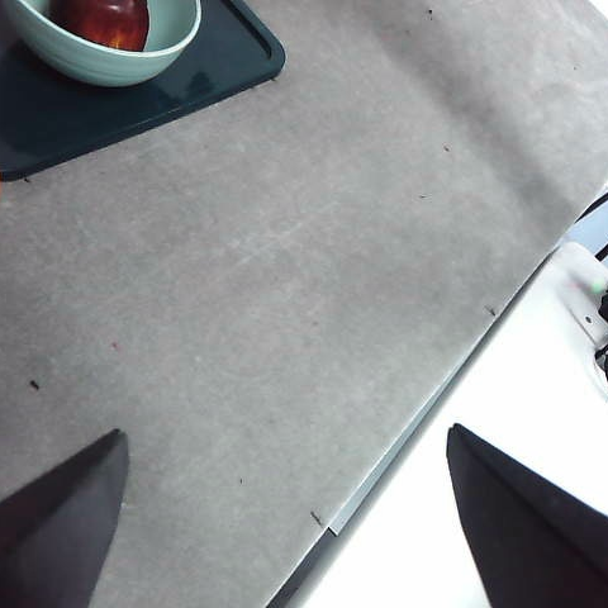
In this picture, how far from the camera is the apple at [118, 24] (centimeters)? Tell me briefly.
=> About 33.9 cm.
Tell me how much farther the gripper must advance to line up with the bowl at [95, 63]. Give it in centimeters. Tell me briefly.
=> Around 25.2 cm to go.
what sideways move puts the gripper in line with the bowl at [95, 63] (centimeters)? Tell me briefly.
=> Around 11.2 cm left.
can u tell if the apple at [118, 24] is left or right of gripper
Tell me briefly.
=> Left, that's it.
In the end effector frame, what up/down move lines me up with the apple at [118, 24] (centimeters)? Tell me briefly.
=> Approximately 10.6 cm up.
